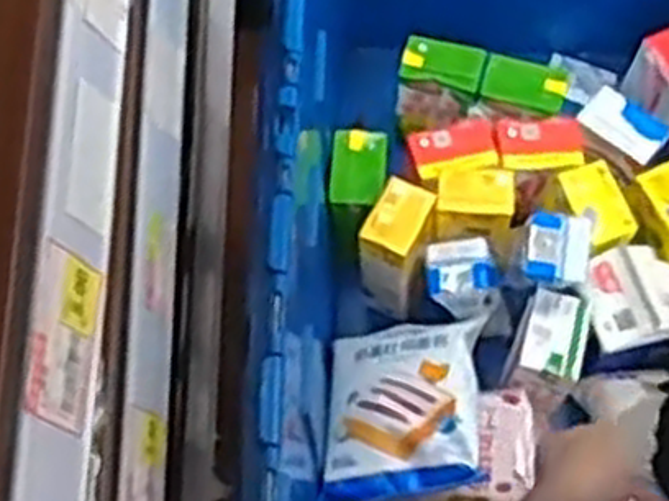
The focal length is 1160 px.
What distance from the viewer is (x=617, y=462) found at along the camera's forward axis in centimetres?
61.3

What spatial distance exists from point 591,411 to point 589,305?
0.087 metres

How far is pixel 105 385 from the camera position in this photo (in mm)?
610

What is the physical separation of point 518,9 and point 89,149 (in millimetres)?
631

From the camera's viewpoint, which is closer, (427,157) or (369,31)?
(427,157)

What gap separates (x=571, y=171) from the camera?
90.9 cm

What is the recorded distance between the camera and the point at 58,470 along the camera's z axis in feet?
1.400

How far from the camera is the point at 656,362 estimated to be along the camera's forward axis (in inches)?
35.84

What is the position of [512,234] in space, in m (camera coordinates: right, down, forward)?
(0.131, -0.012, 0.872)

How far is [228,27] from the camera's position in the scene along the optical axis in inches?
44.95

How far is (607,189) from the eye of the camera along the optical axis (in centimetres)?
90.6

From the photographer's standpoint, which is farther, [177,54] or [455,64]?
[455,64]

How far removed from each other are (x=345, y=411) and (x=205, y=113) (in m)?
0.337

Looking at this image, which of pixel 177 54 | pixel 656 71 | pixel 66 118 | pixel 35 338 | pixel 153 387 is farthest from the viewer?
pixel 656 71

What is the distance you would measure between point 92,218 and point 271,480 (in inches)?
8.03

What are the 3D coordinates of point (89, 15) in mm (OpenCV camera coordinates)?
(-107, -102, 496)

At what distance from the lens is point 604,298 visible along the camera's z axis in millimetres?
881

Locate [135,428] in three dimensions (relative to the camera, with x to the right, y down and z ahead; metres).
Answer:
(-0.111, 0.099, 0.647)

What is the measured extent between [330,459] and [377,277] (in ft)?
0.481

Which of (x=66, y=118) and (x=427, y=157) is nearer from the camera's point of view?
(x=66, y=118)

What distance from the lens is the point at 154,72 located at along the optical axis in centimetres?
72.9

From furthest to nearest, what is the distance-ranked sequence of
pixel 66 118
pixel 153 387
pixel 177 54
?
pixel 177 54 → pixel 153 387 → pixel 66 118

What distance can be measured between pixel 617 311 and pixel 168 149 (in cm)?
36.5
